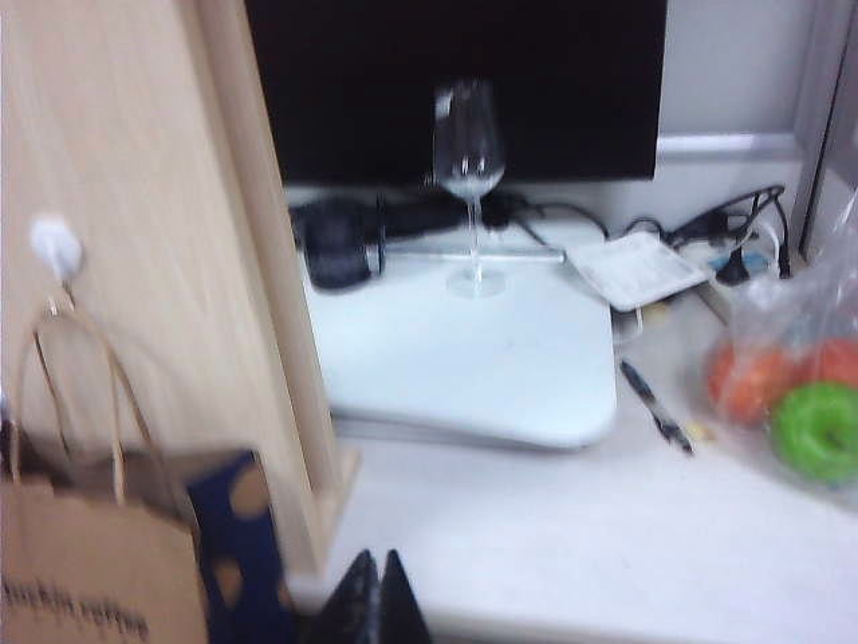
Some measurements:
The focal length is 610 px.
Q: How far should I advance the hand so its fingertips are level with the bag at (81, 576)?
A: 6.5 inches
Q: Horizontal and vertical move so the jaws point at the bag at (81, 576)?
A: left: 8.1 inches, down: 9.4 inches
Q: Are the gripper fingertips closer than 5 inches to the board at (136, 160)? Return a boolean.
A: false
Q: lateral offset of the hook at (55, 244) from the end effector's fingertips.
A: left: 8.1 inches
Q: Project the fingertip-to-hook at (55, 244) vector onto the approach axis: how long is it?
A: 9.5 inches
